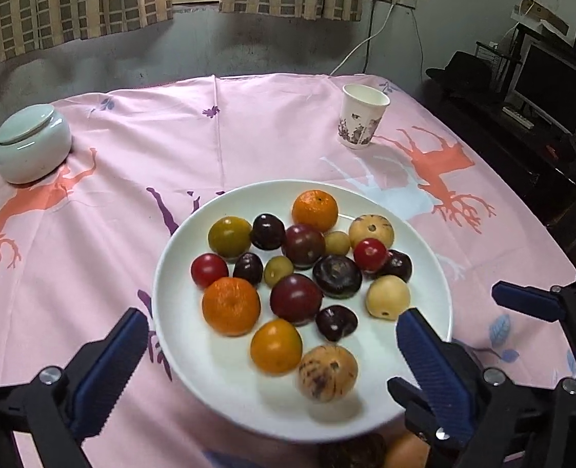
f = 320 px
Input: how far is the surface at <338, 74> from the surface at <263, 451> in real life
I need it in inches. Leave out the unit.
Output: 48.0
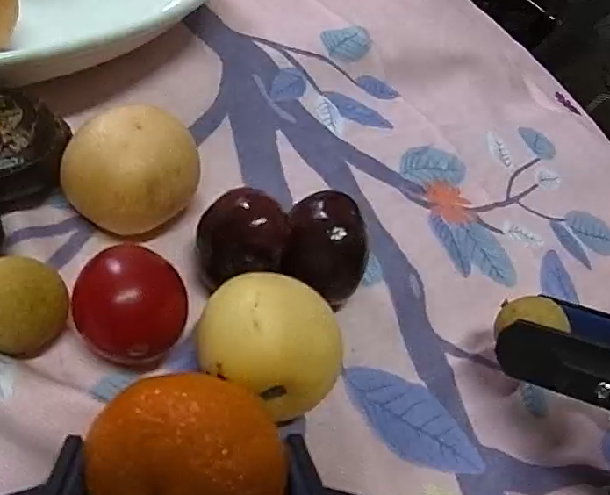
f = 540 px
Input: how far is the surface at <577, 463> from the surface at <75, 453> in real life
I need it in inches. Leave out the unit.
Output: 6.4
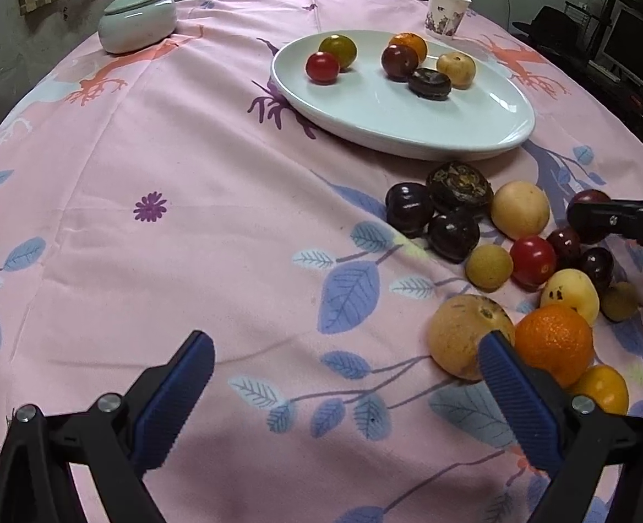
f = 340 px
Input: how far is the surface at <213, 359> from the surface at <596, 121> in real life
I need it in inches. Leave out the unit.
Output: 19.7
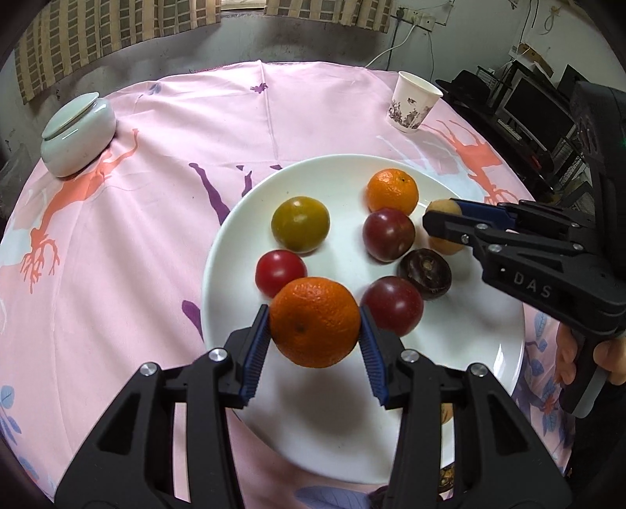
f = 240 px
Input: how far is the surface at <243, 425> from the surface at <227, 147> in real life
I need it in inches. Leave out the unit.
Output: 10.3
